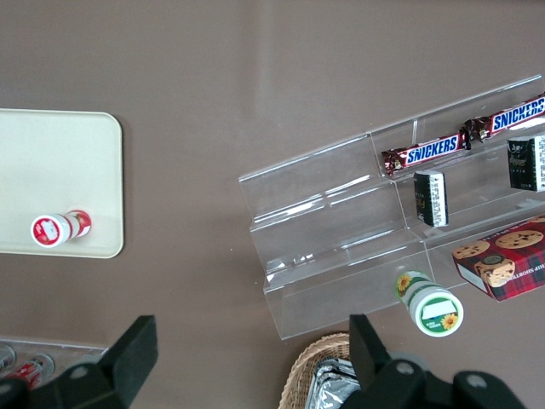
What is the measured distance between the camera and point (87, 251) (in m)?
0.61

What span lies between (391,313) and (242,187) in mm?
343

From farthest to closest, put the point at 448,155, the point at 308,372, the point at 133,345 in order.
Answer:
the point at 308,372
the point at 448,155
the point at 133,345

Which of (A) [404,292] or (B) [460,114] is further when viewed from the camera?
(B) [460,114]

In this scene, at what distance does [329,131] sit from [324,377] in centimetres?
40.4

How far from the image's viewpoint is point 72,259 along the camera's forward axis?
2.031ft

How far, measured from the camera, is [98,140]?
0.58 meters

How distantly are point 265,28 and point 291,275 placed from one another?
39.7 cm

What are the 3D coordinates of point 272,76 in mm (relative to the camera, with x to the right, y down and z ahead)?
(-9, -204, 549)

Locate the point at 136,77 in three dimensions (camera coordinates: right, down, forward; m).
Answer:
(-0.234, -0.206, 0.565)

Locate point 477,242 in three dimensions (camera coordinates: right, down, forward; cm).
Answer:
(26.3, 5.3, 44.9)

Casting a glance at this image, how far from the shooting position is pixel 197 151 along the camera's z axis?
57.4 cm

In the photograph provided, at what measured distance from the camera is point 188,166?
1.900 feet

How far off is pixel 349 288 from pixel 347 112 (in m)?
0.28

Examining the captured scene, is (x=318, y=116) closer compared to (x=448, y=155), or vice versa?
(x=448, y=155)

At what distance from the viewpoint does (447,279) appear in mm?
493

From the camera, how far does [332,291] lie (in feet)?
1.70

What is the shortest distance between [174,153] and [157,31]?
196 mm

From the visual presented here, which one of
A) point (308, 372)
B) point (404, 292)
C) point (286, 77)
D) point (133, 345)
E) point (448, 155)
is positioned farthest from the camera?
point (308, 372)

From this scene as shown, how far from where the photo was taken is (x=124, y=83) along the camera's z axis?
0.57m

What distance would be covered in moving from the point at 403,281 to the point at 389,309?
0.684 feet

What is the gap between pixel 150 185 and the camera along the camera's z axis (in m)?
0.59
